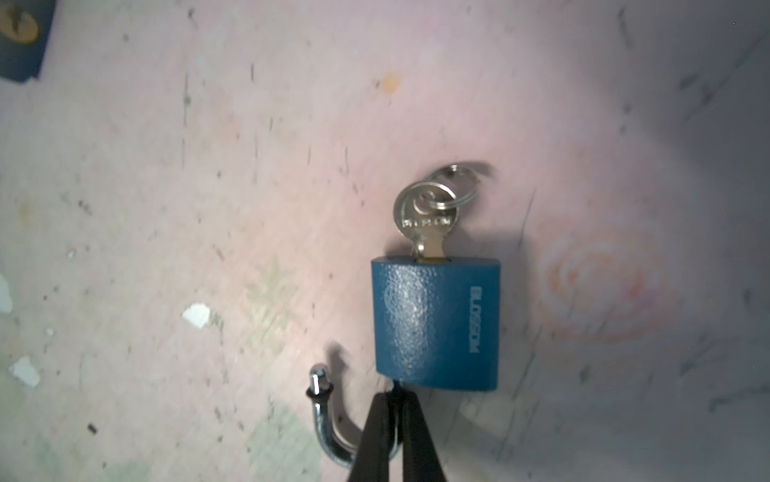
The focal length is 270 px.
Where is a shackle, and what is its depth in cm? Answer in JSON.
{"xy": [329, 434], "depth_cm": 9.9}
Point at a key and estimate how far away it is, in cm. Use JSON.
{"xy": [428, 220], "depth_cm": 8.4}
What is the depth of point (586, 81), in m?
0.079
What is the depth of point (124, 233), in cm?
10.6
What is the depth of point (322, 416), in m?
0.097
